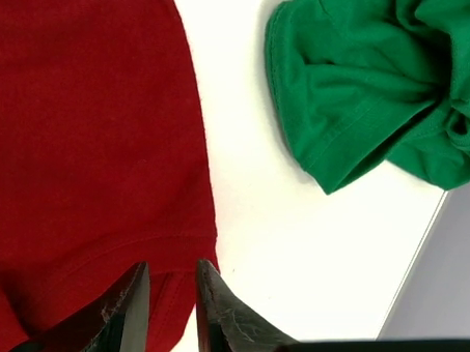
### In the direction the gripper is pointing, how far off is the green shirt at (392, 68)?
12.0 cm

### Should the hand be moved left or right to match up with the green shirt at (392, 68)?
right

